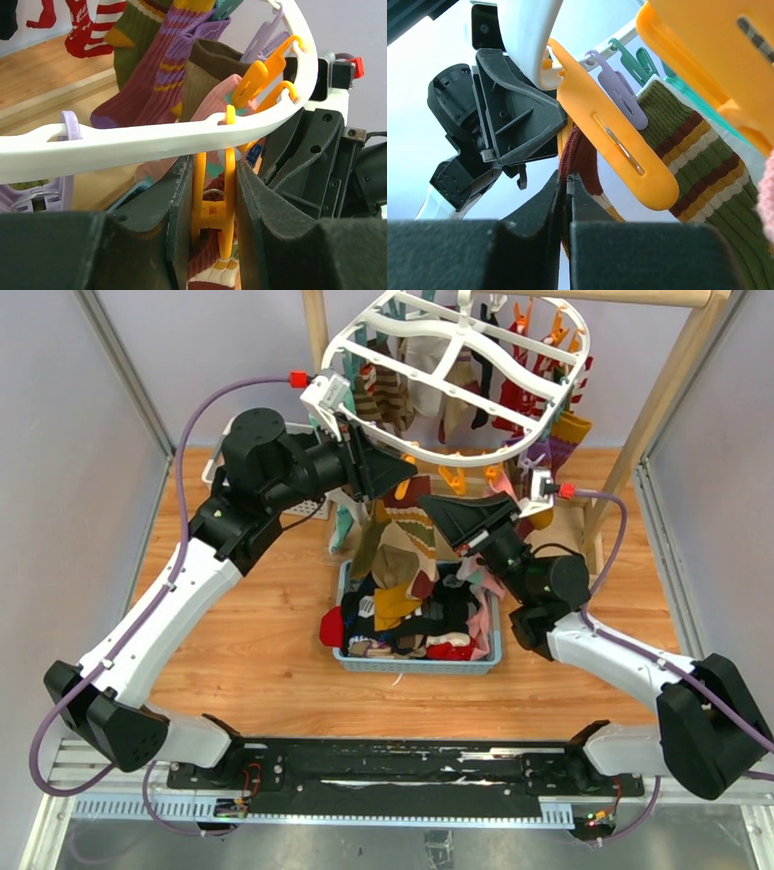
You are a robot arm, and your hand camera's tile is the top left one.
Input: whats the distance to the orange clothespin at (215, 214) from the gripper fingers
Reply in plain English.
Output: That's about 2.9 centimetres.
